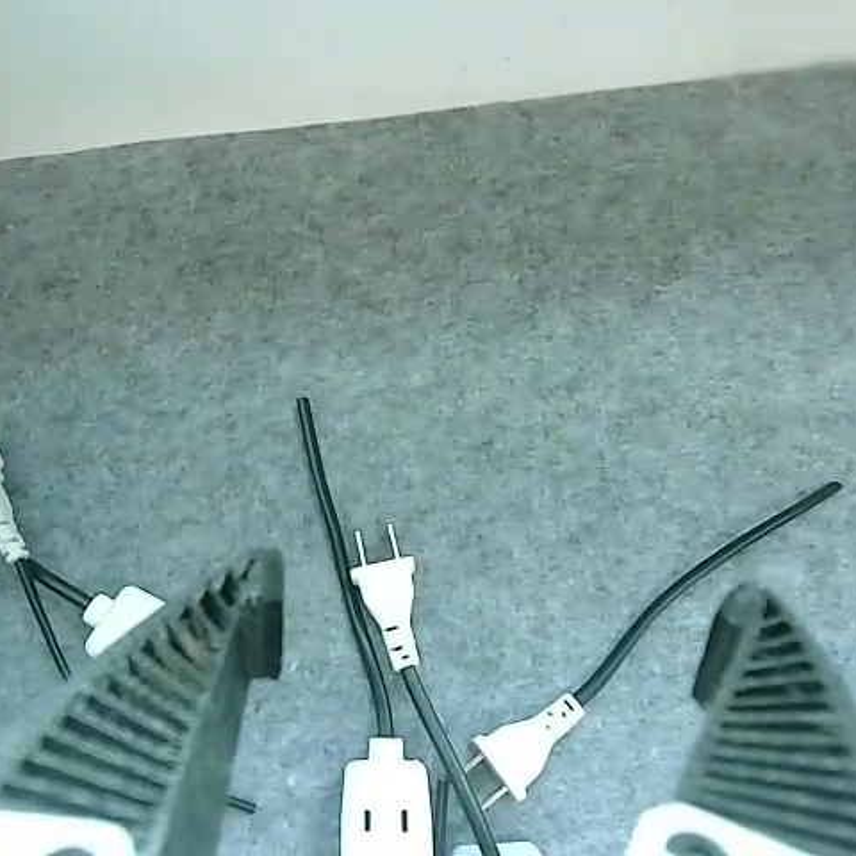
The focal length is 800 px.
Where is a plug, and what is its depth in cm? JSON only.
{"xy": [386, 801], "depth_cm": 26.1}
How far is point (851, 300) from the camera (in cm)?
32.3
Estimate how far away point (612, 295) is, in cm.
33.3
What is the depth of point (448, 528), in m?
0.307
